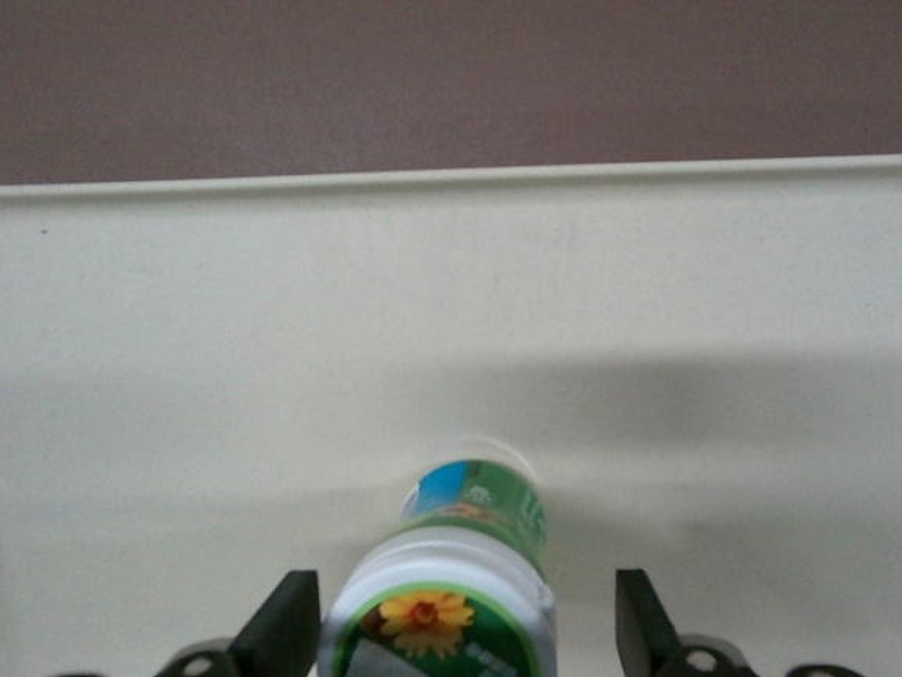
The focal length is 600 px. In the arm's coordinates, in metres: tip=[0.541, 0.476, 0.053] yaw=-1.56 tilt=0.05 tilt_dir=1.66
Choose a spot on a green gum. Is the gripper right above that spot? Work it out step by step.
Green gum: at (449, 634)
Going straight down, the gripper lands at: (469, 583)
Gap right in the picture ~ -0.001 m
Gap up in the picture ~ 0.001 m
Picture right, in the arm's axes = (cos(yaw), sin(yaw)) = (cos(-1.56), sin(-1.56)) = (0.011, -1.000)
Picture up, in the arm's axes = (-sin(yaw), cos(yaw)) = (1.000, 0.011)
Move = gap right * picture right + gap up * picture up = -0.001 * (0.011, -1.000) + 0.001 * (1.000, 0.011) = (0.001, 0.001) m
Goal = tip + move = (0.541, 0.476) + (0.001, 0.001) = (0.542, 0.477) m
Length of the move = sqrt(0.001**2 + 0.001**2) = 0.001 m
Lined up (within 0.02 m)? 0.001 < 0.02, so yes
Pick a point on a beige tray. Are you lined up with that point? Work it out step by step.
Beige tray: at (751, 313)
Going straight down, the gripper lands at: (469, 583)
Gap right in the picture ~ 0.090 m
Gap up in the picture ~ 0.066 m
Picture right, in the arm's axes = (cos(yaw), sin(yaw)) = (cos(-1.56), sin(-1.56)) = (0.011, -1.000)
Picture up, in the arm's axes = (-sin(yaw), cos(yaw)) = (1.000, 0.011)
Move = gap right * picture right + gap up * picture up = 0.090 * (0.011, -1.000) + 0.066 * (1.000, 0.011) = (0.067, -0.089) m
Goal = tip + move = (0.541, 0.476) + (0.067, -0.089) = (0.608, 0.387) m
Length of the move = sqrt(0.067**2 + (-0.089)**2) = 0.111 m
Lined up (within 0.02 m)? 0.111 >= 0.02, so no
